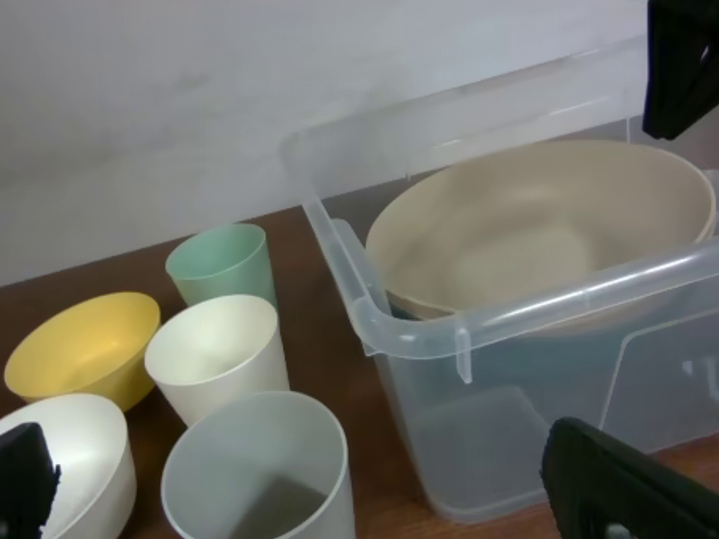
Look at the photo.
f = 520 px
Prompt: Which of the surface at (x=331, y=391) and the surface at (x=485, y=507) is at the front, depth-wise?
Response: Going with the surface at (x=485, y=507).

Prompt: Is the surface at (x=323, y=38) farther from the camera than the surface at (x=638, y=418)?
Response: Yes

Prompt: Depth estimate for the surface at (x=89, y=5), please. No need to be exact.
Response: Roughly 48 cm from the viewpoint.

Prompt: Which one is closer up, the surface at (x=600, y=310) or the surface at (x=250, y=315)?
Response: It's the surface at (x=600, y=310).

Prompt: need distance the surface at (x=638, y=418) to the surface at (x=323, y=38)
No need to be exact.
Response: Roughly 46 cm in a straight line.

